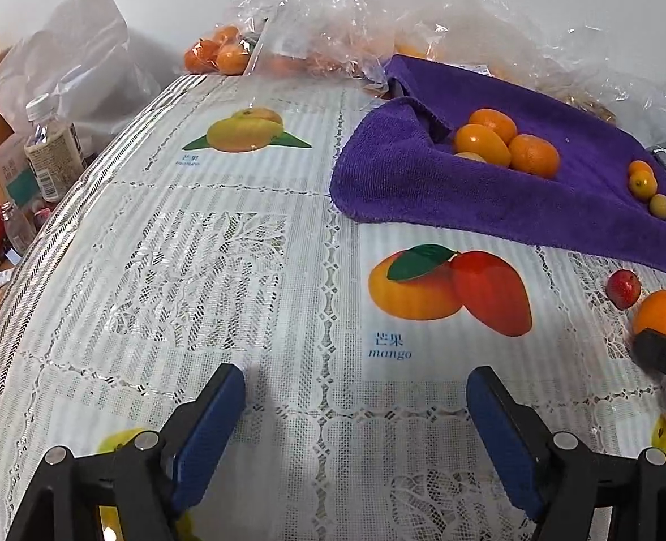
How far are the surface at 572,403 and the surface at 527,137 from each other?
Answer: 18.4 centimetres.
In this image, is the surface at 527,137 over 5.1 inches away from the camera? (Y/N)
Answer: Y.
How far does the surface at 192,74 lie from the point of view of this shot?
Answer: 32.1 centimetres.
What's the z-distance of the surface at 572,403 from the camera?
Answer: 12.0 centimetres.
